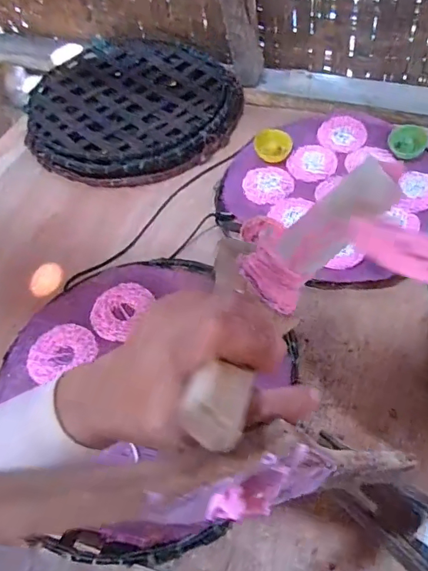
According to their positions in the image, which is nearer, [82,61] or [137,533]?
[137,533]

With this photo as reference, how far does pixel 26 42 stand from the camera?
1.270m

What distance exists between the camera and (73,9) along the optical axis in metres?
1.088

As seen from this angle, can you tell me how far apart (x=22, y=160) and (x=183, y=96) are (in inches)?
12.06

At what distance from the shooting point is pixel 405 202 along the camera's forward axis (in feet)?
2.164

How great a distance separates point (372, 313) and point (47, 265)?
0.465 metres

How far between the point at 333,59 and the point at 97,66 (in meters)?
0.482

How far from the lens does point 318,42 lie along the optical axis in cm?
91.5

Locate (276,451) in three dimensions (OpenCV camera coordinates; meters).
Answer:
(0.027, 0.071, 0.193)

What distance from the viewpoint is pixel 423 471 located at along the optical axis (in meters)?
0.470

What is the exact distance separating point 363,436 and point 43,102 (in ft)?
2.629

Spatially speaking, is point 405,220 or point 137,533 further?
point 405,220

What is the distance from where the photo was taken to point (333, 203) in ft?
0.857

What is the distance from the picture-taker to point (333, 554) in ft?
1.446

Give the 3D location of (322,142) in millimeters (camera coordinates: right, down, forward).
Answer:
(188, -242, 761)

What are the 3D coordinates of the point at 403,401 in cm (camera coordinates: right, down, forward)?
(22.3, 13.6, 51.1)

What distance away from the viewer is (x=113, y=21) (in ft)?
3.462

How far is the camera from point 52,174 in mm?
814

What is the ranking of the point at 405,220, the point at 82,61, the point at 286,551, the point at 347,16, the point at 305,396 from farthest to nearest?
the point at 82,61
the point at 347,16
the point at 405,220
the point at 286,551
the point at 305,396

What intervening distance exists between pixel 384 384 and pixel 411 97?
2.076ft

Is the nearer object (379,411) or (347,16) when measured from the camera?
(379,411)

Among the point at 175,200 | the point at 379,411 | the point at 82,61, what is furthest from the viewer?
the point at 82,61

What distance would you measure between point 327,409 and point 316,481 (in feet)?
0.971
